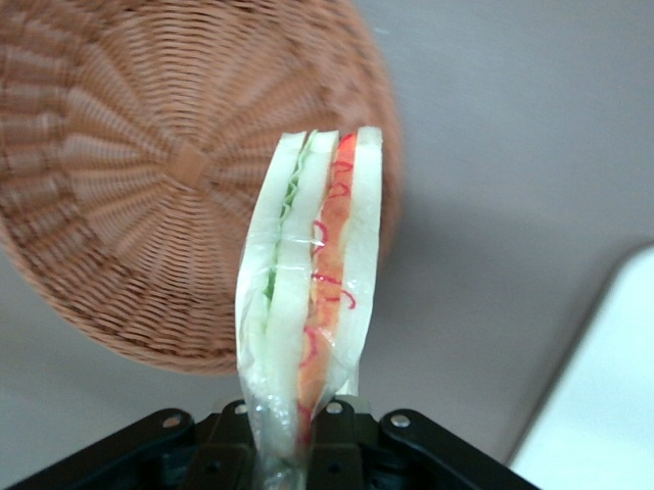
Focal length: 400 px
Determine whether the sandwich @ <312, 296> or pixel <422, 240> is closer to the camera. The sandwich @ <312, 296>.
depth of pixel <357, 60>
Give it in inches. About 8.3 inches.
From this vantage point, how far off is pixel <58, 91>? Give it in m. The depth is 0.282 metres.
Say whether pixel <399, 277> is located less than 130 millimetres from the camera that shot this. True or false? False.
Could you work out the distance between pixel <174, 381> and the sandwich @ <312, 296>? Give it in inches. Just about 11.3 inches.
